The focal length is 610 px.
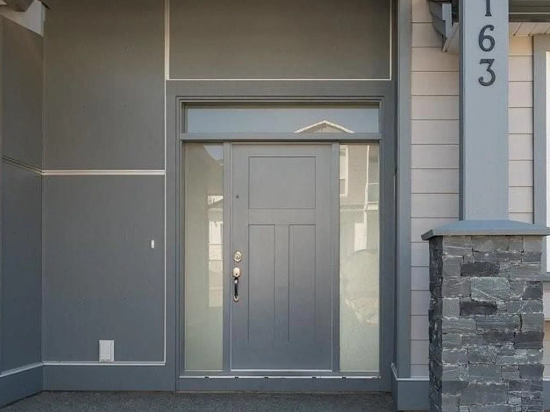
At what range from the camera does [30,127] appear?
193 inches

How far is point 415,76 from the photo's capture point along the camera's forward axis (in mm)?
4204

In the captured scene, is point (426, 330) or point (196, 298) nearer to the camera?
point (426, 330)

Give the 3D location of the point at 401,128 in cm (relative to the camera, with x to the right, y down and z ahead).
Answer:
(85, -50, 416)

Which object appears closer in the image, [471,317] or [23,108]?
[471,317]

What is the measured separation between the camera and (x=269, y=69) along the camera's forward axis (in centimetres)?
498

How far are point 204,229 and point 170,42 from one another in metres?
1.51

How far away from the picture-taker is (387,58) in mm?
4927

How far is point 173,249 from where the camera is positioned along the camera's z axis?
4.91 meters

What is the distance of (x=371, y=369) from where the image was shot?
477 cm

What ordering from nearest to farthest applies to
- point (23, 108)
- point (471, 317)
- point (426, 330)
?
1. point (471, 317)
2. point (426, 330)
3. point (23, 108)

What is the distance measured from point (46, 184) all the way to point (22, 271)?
774 mm

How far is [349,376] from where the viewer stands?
4.75 metres

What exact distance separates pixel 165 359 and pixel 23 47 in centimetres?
264

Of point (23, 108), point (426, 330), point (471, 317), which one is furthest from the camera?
point (23, 108)

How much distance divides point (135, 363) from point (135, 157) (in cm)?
166

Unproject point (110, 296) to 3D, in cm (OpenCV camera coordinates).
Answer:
(-133, 75, 490)

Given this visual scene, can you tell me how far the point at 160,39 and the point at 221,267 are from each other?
6.20ft

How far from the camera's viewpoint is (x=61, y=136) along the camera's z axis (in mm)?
5086

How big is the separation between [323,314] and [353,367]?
19.7 inches

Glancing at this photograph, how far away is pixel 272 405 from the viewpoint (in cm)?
427

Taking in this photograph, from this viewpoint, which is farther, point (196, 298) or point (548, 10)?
point (196, 298)

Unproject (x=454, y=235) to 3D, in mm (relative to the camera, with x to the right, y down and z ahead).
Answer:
(895, 160, 3021)
